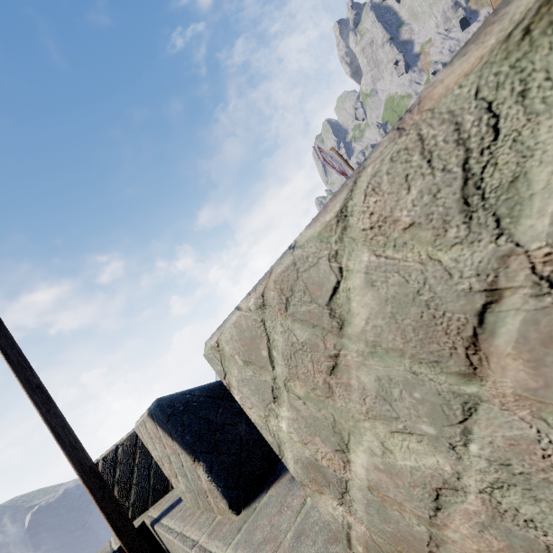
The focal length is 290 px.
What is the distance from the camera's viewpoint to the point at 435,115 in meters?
0.42

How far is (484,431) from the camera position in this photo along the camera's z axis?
1.88ft

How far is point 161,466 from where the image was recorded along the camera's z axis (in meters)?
2.90

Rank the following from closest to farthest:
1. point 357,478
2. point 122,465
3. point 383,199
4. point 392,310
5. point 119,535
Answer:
1. point 383,199
2. point 392,310
3. point 357,478
4. point 119,535
5. point 122,465

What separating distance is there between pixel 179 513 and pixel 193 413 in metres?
1.60

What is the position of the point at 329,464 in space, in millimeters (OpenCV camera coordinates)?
(179, 629, 967)

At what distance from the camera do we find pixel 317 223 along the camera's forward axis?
0.64 m

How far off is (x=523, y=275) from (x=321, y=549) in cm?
142

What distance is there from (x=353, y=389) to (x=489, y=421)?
29 centimetres

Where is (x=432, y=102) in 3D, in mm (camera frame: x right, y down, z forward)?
(231, -258, 432)

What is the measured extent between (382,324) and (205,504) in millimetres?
2630

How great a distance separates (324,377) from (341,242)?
409 mm

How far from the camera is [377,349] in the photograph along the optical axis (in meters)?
0.66

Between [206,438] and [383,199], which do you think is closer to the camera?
[383,199]

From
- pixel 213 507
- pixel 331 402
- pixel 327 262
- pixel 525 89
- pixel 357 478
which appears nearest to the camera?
pixel 525 89

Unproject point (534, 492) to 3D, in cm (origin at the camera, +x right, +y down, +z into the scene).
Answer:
(50, 42, 56)

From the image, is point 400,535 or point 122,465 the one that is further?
point 122,465

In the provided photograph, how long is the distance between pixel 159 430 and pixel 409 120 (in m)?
2.67

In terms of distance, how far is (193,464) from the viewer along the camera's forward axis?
81.9 inches

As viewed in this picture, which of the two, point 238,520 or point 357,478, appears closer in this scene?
point 357,478

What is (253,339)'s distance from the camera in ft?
3.12

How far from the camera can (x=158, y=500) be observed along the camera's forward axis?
3.95 metres

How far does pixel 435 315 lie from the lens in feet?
1.78
